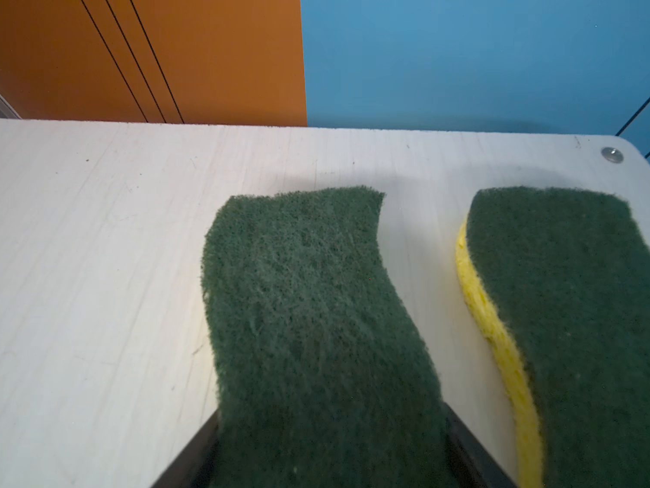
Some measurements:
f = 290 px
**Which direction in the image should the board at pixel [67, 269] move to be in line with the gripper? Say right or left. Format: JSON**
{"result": "right"}

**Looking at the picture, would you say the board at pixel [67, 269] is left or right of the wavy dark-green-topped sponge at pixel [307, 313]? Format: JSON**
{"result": "left"}

